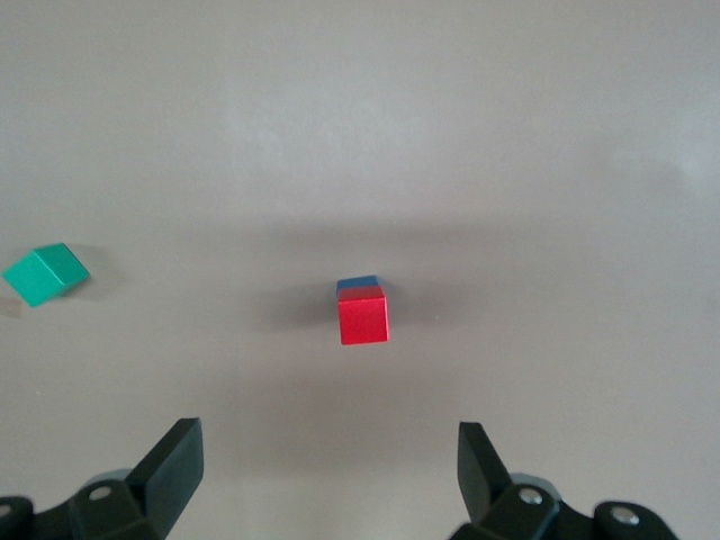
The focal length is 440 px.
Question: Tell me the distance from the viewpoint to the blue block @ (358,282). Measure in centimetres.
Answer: ~51.1 centimetres

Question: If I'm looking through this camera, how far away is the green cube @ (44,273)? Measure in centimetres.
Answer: ~47.2 centimetres

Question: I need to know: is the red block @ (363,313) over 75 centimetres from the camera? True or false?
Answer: false

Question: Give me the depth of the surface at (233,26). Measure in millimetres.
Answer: ~468 millimetres

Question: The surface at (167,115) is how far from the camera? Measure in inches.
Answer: ~19.1 inches

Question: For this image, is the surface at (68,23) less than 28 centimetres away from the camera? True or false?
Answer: false

